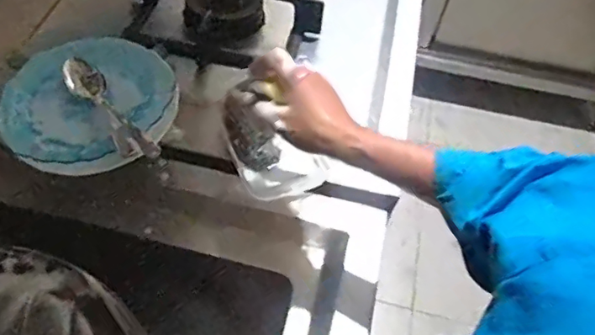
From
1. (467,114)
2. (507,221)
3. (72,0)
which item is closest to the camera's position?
(507,221)

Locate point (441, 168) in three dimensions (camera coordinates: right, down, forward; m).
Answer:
(0.117, 0.001, 0.435)

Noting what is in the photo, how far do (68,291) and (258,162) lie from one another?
24.5cm

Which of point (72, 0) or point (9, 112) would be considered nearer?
point (9, 112)

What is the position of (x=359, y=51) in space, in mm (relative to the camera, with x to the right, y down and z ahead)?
(94, -177, 817)

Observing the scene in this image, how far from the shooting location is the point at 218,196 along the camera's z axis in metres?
0.62

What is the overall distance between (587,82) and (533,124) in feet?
0.67

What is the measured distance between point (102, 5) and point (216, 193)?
0.40 meters

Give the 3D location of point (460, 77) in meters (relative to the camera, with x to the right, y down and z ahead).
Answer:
(0.541, -0.297, 1.782)

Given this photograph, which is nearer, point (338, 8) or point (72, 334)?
point (72, 334)

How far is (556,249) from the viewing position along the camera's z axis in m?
0.30

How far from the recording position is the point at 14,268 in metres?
0.47

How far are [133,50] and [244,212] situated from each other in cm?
26.0

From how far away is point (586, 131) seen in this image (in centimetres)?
181.2

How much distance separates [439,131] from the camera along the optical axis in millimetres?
1863

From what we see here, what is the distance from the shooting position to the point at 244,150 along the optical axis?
61.0 centimetres

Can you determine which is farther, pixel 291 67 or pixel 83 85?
pixel 83 85

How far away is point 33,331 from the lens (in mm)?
455

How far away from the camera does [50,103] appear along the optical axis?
636 millimetres

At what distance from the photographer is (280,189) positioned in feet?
2.02

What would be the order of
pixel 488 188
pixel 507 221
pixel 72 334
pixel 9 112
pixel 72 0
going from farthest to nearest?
1. pixel 72 0
2. pixel 9 112
3. pixel 72 334
4. pixel 488 188
5. pixel 507 221

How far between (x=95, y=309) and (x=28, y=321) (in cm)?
5.8

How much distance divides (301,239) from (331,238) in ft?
0.13
